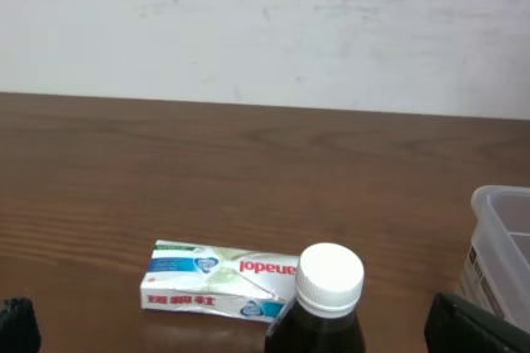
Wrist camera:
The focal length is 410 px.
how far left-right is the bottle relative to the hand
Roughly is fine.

4 centimetres right

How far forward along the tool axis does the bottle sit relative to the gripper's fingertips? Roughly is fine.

about 7 centimetres

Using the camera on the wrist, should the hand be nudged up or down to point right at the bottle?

down

